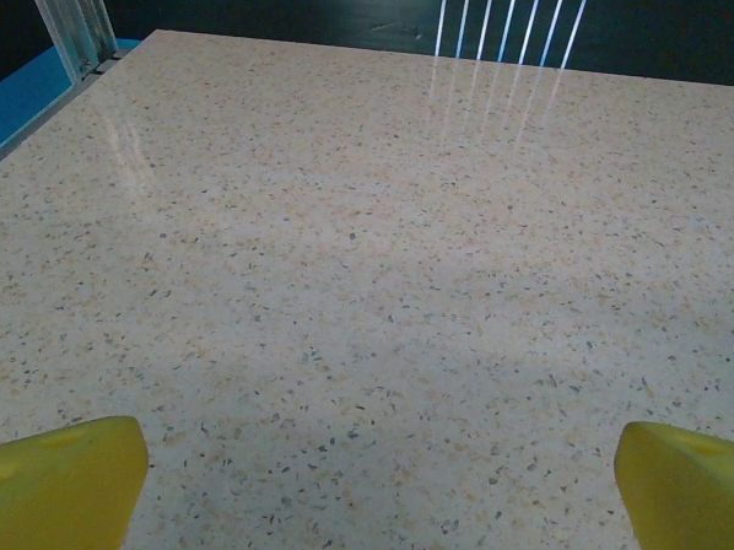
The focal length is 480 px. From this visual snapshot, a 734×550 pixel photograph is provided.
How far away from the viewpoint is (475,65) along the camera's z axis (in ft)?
1.348

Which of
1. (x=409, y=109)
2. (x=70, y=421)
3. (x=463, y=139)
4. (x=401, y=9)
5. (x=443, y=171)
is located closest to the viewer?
(x=70, y=421)

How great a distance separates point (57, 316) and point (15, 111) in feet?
0.852

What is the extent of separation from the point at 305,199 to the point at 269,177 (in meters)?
0.031

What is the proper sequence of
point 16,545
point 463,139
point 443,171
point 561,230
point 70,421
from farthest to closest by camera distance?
point 463,139, point 443,171, point 561,230, point 70,421, point 16,545

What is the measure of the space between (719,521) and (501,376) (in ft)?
0.445

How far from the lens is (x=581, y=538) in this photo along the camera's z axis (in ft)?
0.520

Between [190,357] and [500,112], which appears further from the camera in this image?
[500,112]

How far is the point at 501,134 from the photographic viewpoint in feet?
1.098

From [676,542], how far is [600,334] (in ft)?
0.505

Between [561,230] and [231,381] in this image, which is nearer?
[231,381]

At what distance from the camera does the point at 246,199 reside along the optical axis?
276 millimetres

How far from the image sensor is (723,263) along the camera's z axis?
0.828 ft

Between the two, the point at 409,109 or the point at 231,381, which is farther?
the point at 409,109

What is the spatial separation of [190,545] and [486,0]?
1.369 ft

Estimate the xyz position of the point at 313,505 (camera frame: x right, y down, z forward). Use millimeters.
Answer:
(-18, 79, 164)

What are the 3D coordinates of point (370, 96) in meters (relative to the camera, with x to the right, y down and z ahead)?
(0.002, -0.137, 0.365)

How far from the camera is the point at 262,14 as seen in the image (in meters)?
0.419

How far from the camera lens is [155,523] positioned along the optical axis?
15.9cm

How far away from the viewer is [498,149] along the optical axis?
1.052ft

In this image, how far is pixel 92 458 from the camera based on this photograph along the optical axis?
0.259ft

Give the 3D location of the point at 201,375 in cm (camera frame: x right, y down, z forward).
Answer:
(-6.8, 4.1, 19.7)

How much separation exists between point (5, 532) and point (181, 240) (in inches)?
7.99
